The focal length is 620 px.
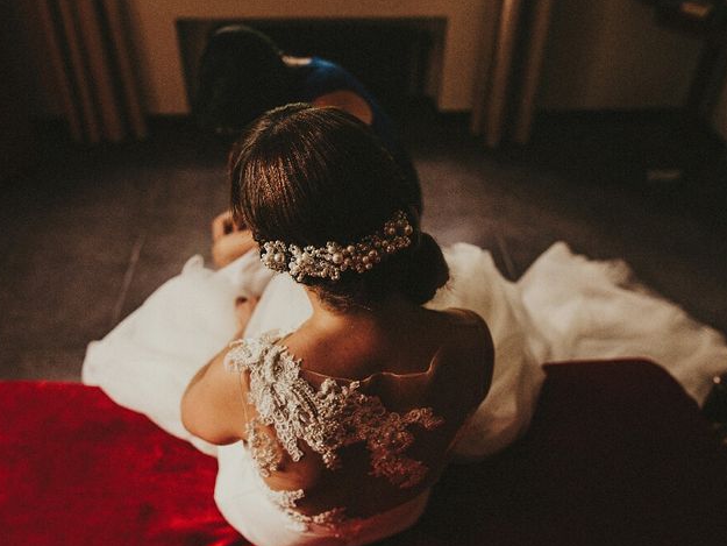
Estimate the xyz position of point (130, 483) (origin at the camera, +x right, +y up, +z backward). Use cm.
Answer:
(-45, -41, -120)

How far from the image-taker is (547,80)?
359cm

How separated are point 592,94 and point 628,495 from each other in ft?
9.84

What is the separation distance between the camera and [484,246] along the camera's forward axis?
2657 millimetres

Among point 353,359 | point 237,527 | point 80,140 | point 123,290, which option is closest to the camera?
point 353,359

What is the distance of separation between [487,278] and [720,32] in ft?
6.25

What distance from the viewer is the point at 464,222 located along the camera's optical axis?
2828mm

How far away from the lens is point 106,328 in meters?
2.18

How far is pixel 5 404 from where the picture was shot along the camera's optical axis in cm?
134

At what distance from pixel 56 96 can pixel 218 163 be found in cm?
102

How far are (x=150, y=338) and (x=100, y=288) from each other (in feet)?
3.02

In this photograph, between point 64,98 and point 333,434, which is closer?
point 333,434

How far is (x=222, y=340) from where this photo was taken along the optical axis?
153 cm

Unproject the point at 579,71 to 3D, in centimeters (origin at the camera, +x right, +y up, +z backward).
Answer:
(125, 117, -357)

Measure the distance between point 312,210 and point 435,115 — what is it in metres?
3.21

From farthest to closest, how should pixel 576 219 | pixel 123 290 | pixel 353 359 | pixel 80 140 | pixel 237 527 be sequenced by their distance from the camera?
pixel 80 140, pixel 576 219, pixel 123 290, pixel 237 527, pixel 353 359

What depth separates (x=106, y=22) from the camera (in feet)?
10.3

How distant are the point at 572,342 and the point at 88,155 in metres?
2.69

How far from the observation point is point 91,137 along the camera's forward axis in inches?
133

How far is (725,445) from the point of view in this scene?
1.49 metres

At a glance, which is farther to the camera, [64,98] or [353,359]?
[64,98]

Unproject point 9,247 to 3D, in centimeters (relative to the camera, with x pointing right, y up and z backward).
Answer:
(-148, 11, -258)

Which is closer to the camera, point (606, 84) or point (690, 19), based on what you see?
point (690, 19)
